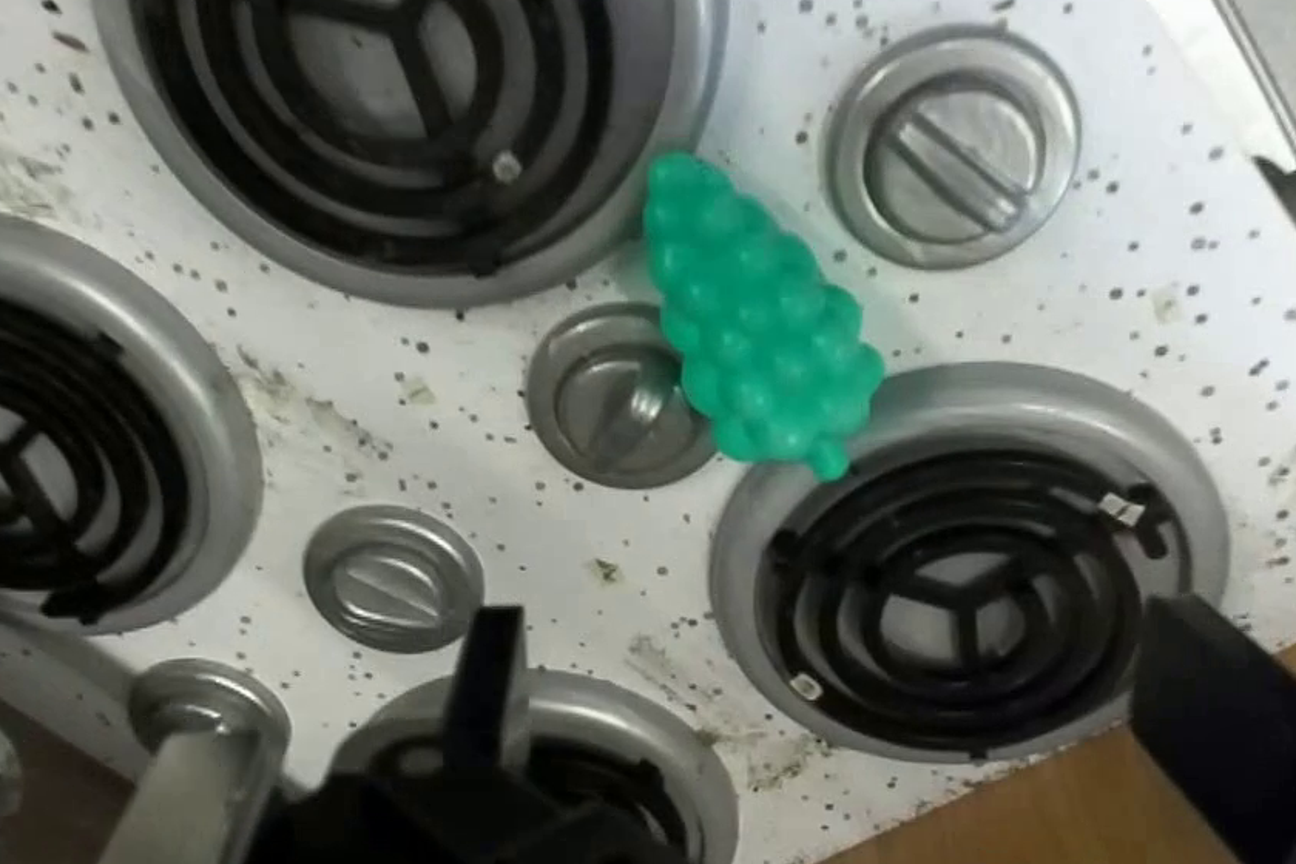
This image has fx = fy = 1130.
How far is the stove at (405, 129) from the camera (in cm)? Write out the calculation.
Real size ≈ 12.1 cm
Edges: (145, 129), (698, 129)
Size in the image = 698 − 145 = 553 px
Depth = focal length × real size ÷ size in the image = 1130 × 12.1 ÷ 553 = 24.7 cm
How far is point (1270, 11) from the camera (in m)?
0.774
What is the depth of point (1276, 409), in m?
0.274
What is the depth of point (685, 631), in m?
0.333
